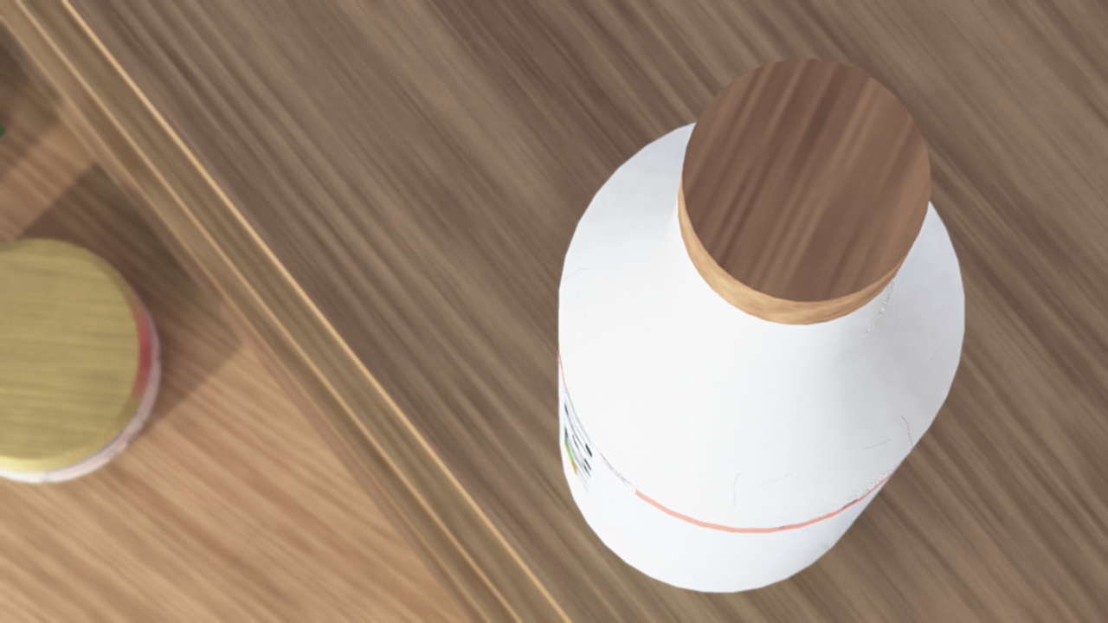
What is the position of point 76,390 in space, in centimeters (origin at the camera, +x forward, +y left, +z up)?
(119.2, 17.0, -2.8)

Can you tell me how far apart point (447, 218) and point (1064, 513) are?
5.08 inches

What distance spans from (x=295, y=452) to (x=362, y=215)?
592 mm

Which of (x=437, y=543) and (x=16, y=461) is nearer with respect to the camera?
(x=437, y=543)

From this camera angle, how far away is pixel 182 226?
102.6 centimetres

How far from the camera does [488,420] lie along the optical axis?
63.2 cm

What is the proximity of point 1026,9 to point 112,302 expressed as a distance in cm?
60.9

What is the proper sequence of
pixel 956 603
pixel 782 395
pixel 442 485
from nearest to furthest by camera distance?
1. pixel 782 395
2. pixel 956 603
3. pixel 442 485

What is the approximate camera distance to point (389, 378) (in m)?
0.63

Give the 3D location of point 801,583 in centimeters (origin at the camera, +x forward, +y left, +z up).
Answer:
(62.6, -4.6, -5.1)

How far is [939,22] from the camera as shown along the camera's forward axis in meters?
0.64

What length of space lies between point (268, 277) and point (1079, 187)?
0.842 feet

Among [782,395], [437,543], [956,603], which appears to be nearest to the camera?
[782,395]

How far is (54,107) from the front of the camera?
1228 mm

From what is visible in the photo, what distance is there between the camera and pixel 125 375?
1193mm

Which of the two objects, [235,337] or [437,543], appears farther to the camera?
[235,337]

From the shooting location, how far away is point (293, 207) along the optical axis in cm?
63.8

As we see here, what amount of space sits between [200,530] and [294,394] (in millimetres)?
62

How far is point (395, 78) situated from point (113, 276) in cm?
57.3

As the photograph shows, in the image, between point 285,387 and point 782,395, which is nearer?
point 782,395

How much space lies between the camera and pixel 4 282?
119.9 centimetres

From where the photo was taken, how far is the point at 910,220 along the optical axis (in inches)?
15.84

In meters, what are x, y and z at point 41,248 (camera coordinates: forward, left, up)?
(1.201, 0.184, 0.022)
